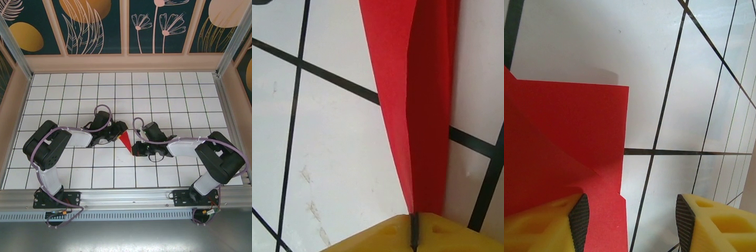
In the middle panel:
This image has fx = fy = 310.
[request] How far forward, along the gripper's axis, is the red paper at (420, 84) from the tips of the jaws (mm)? Answer in JSON.
[reply] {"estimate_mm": 18}
[request] From the end effector's own viewpoint, up or down to point at the red paper at (420, 84)? Answer in JSON.
[reply] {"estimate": "up"}
